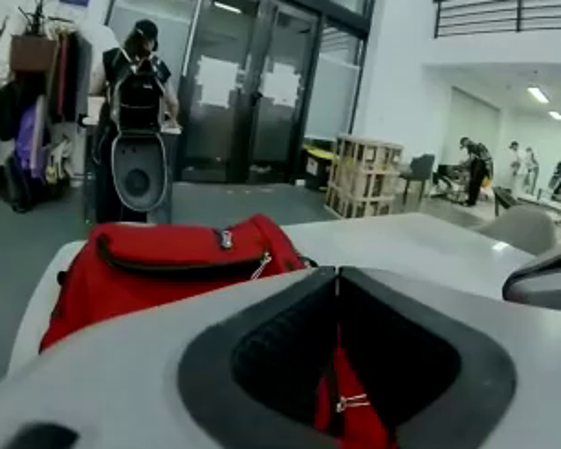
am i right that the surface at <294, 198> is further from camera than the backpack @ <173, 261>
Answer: yes
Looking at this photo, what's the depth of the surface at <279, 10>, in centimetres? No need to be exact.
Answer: 284 cm
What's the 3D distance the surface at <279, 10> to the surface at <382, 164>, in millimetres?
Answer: 2404 mm
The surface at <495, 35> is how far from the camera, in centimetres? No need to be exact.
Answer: 266 cm
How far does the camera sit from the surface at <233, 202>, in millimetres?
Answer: 3068 mm
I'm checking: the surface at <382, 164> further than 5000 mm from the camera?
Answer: no
